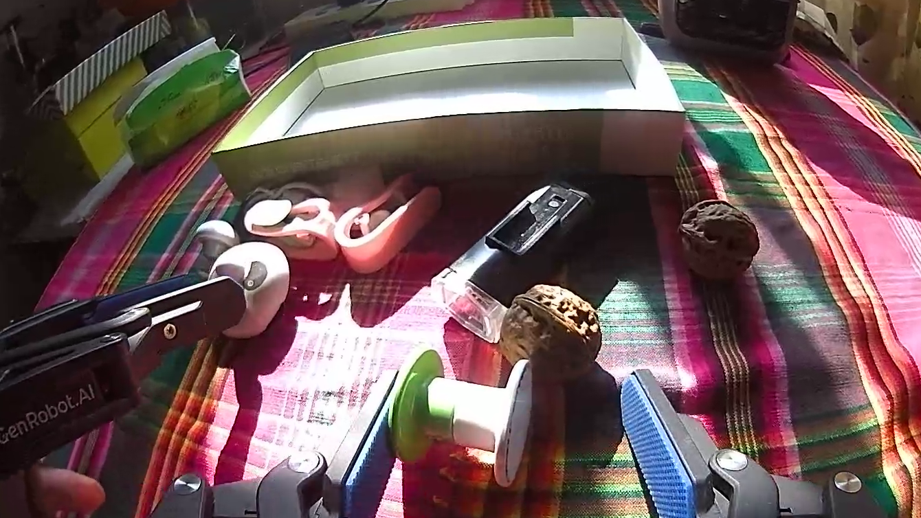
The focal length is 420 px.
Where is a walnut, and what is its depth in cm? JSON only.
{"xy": [551, 329], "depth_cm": 11.8}
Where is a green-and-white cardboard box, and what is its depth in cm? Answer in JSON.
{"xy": [540, 93], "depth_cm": 24.9}
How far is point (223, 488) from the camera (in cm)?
6.4
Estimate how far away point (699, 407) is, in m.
0.118
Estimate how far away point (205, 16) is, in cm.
40.3
